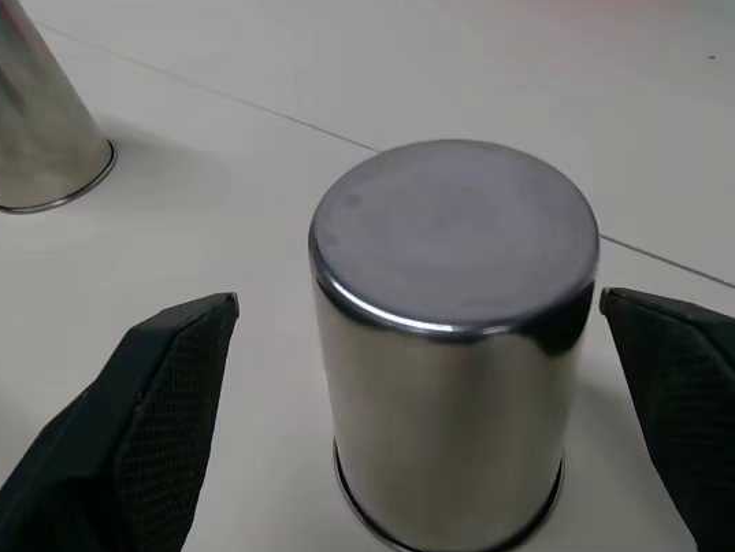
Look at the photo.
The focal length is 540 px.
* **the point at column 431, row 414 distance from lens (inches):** 4
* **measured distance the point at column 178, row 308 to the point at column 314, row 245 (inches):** 1
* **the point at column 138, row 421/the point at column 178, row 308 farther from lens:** point at column 178, row 308
